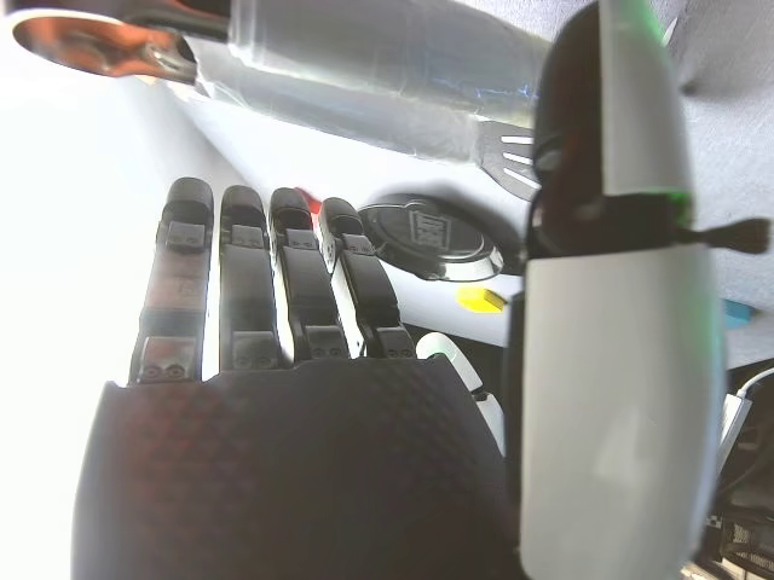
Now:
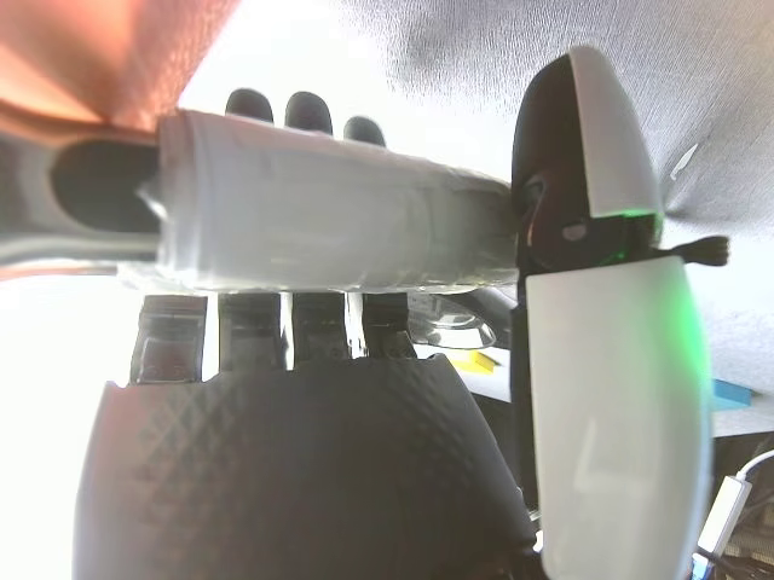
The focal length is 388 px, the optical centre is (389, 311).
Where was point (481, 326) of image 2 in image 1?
[491, 254]
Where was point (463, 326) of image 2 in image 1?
[472, 258]
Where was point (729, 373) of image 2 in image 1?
[728, 288]
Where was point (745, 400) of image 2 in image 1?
[745, 317]
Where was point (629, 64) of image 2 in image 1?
out of view
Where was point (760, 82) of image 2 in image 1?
out of view
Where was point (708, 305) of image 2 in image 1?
[701, 205]
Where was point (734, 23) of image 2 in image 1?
out of view
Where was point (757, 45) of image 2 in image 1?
out of view
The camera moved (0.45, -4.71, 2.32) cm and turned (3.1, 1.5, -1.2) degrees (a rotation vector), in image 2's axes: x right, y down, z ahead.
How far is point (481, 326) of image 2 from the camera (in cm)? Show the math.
Match in image 1: (491, 254)
Lens distortion: small
Corrected for the turn = (491, 254) rotated by (-3.1, -1.5, 1.2) degrees = (481, 278)
Disparity in y = 278 - 326 = -48 px
Pixels from centre = 278 - 311 = -33 px
Depth = (focal length · move down - pixels from centre · move ahead) / disparity = (388 · (-4.71) - (-33) · 2.32) / (-48) = (-1827.48 - (-76.56)) / (-48) = -1750.92 / (-48) = 36.5 cm
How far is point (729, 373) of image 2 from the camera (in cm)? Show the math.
Match in image 1: (728, 288)
Lens distortion: too large to triangulate
Depth ≈ 30.1 cm
